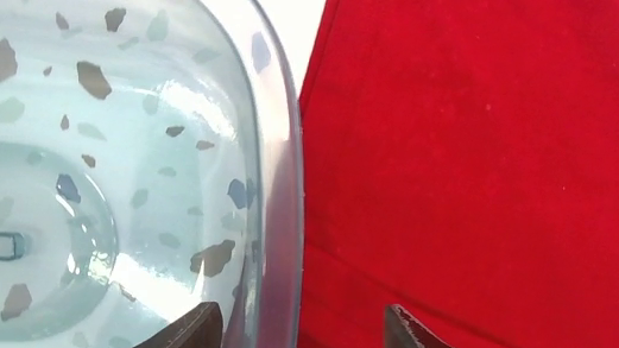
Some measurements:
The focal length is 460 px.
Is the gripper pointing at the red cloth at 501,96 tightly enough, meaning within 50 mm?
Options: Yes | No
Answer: No
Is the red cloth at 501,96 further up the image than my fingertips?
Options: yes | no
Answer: yes
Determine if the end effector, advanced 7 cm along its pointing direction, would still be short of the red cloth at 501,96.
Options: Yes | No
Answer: Yes
